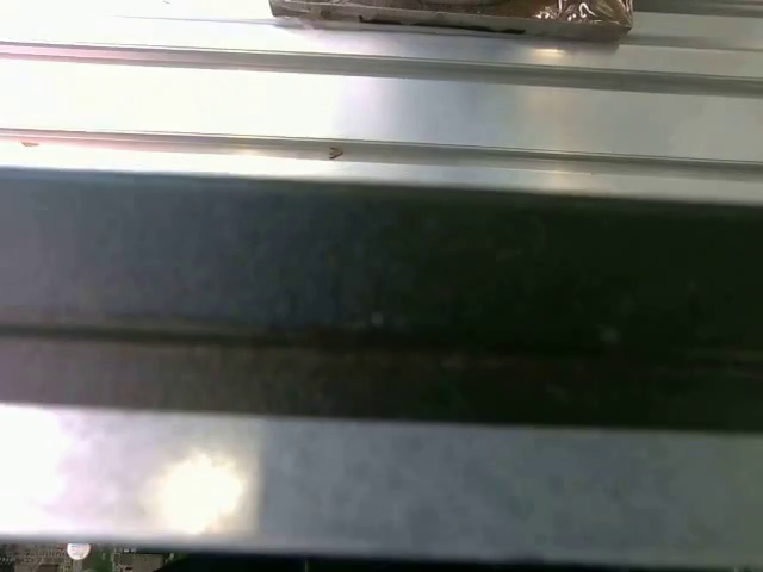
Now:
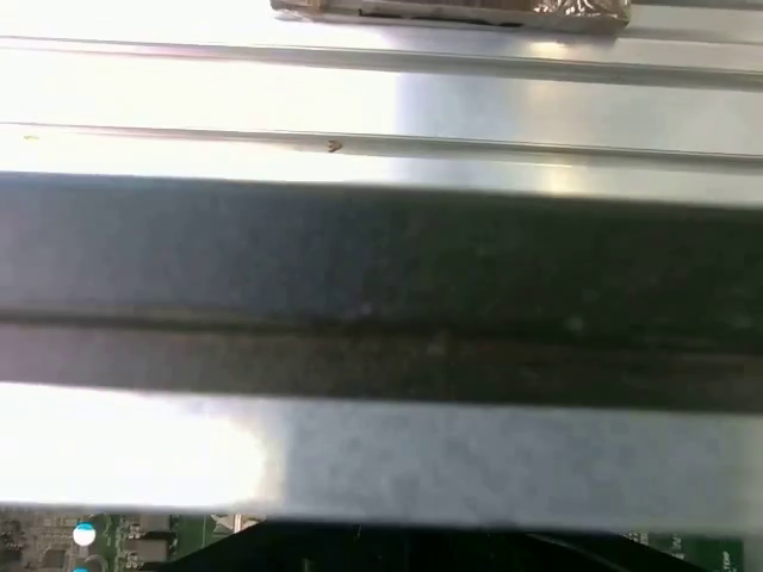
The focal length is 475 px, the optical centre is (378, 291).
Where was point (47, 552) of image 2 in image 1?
[40, 566]
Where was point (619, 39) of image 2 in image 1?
[621, 46]
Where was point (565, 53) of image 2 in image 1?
[566, 59]
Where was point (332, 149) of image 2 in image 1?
[332, 156]
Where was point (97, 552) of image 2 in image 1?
[91, 566]
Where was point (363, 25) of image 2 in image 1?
[362, 32]
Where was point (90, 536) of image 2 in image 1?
[84, 550]
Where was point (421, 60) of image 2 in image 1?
[421, 66]
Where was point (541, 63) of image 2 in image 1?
[542, 70]
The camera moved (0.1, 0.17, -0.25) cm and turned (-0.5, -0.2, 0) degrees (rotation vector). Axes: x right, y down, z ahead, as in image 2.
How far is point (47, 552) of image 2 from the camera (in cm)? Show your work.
Same point in image 1: (40, 566)
Lens distortion: small
Corrected for the turn = (40, 566) rotated by (0.5, 0.2, 0) degrees = (44, 560)
Parallax in y = 560 - 552 = 8 px, too small to triangulate
Depth ≈ 16.6 cm
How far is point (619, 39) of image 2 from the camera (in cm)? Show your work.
Same point in image 1: (621, 46)
Lens distortion: small
Corrected for the turn = (621, 46) rotated by (0.5, 0.2, 0) degrees = (624, 40)
Parallax in x = 624 - 619 = 5 px, too small to triangulate
Depth ≈ 21.3 cm
